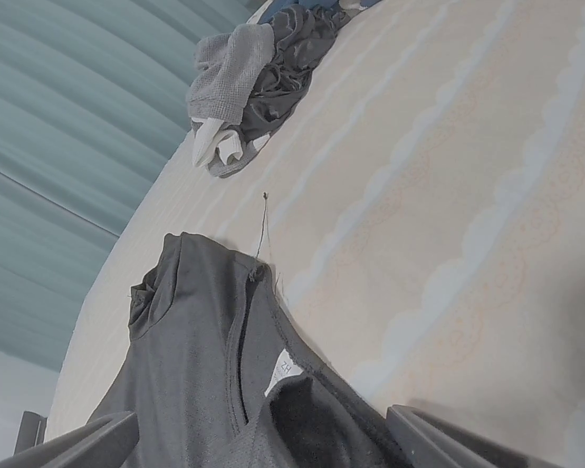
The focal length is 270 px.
**checking depth order, point <324, 63> or point <473, 144> nearer the camera?
a. point <473, 144>
b. point <324, 63>**
a

**Could you estimate how far point <114, 291> is from the camera?
a. 60.8cm
b. 133.3cm**
a

**Out of point <377, 48> and point <190, 383>, which one is the farther away?
a. point <190, 383>
b. point <377, 48>**
b

**For this image, determine the depth of point <376, 257>.
a. 14.5cm
b. 9.8cm**
a

